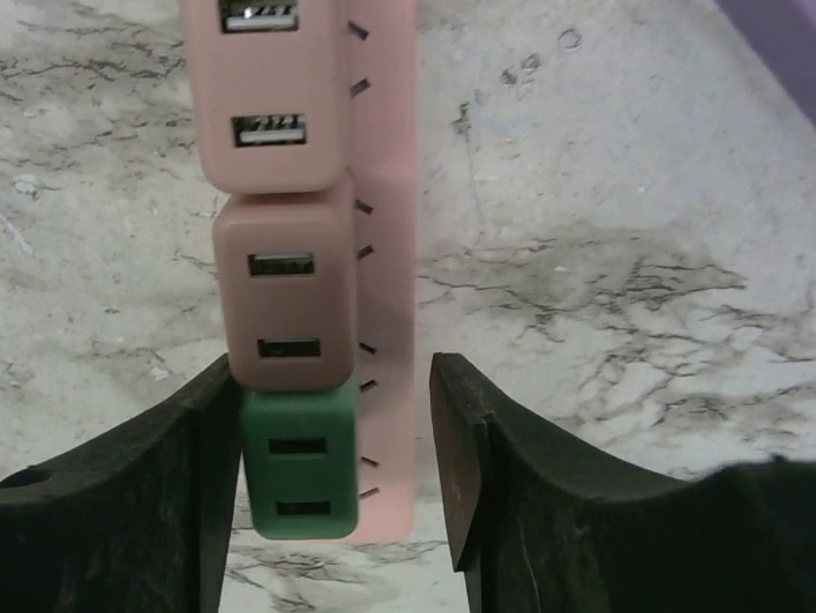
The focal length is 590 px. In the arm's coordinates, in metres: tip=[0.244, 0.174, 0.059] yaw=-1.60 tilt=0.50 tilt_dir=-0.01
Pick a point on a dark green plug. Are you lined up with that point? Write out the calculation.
Dark green plug: pixel (298, 424)
Spot straight below the gripper: (341, 365)
Offset right in the picture: about -0.008 m
Offset up in the picture: about 0.001 m
Picture right, in the arm's axes = (cos(yaw), sin(yaw)) = (cos(-1.60), sin(-1.60)) = (-0.029, -1.000)
Picture up, in the arm's axes = (-sin(yaw), cos(yaw)) = (1.000, -0.029)
Move = offset right * picture right + offset up * picture up = -0.008 * (-0.029, -1.000) + 0.001 * (1.000, -0.029) = (0.001, 0.008) m
Goal = tip + move = (0.244, 0.174) + (0.001, 0.008) = (0.245, 0.182) m
Distance to move = sqrt(0.001^2 + 0.008^2) = 0.008 m
Lined up (within 0.02 m)? 0.008 < 0.02, so yes
